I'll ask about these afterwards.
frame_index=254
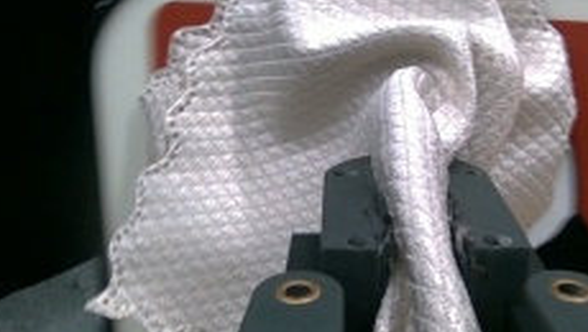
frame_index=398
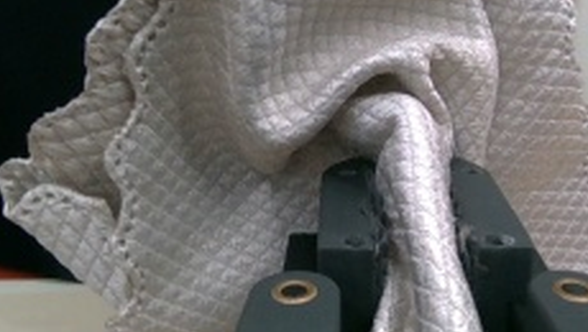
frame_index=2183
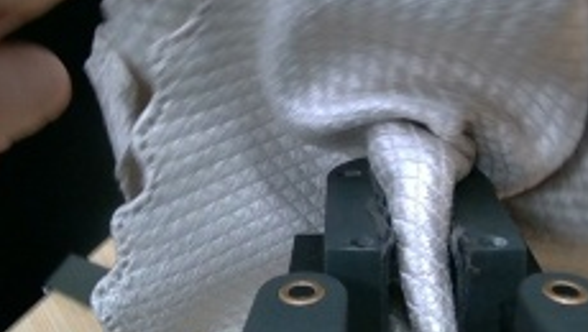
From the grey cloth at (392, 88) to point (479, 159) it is 0.020 m.
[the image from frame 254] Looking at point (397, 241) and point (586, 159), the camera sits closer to point (397, 241).
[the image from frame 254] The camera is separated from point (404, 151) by 0.086 m.
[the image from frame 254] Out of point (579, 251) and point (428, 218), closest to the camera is point (428, 218).
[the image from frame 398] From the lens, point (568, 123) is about 0.097 m away.
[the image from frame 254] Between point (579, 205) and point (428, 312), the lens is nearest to point (428, 312).
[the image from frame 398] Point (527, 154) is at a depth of 0.100 m.
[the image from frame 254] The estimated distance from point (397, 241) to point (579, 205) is 0.082 m.
